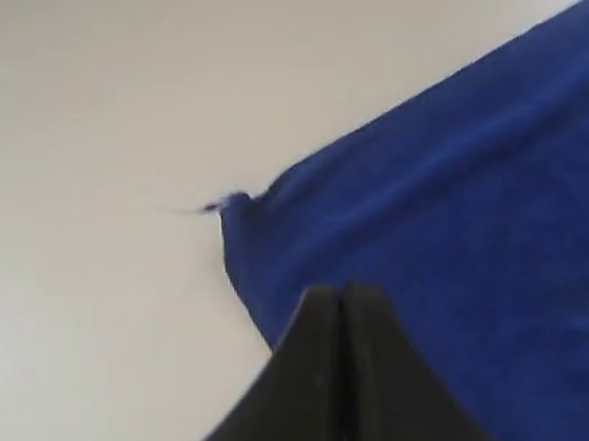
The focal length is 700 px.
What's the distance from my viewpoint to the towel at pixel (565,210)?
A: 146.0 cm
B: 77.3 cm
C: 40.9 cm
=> C
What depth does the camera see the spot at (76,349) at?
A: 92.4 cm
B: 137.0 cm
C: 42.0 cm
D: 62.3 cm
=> C
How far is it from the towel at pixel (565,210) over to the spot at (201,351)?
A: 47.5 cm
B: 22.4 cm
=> B
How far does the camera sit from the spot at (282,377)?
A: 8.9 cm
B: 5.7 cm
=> A
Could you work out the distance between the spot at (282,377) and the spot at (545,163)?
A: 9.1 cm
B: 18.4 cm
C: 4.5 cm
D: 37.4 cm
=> D
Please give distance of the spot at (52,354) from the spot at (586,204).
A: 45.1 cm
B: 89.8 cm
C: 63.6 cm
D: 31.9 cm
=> D
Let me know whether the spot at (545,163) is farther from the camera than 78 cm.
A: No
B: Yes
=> A
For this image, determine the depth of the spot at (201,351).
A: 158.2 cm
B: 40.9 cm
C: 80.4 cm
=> B
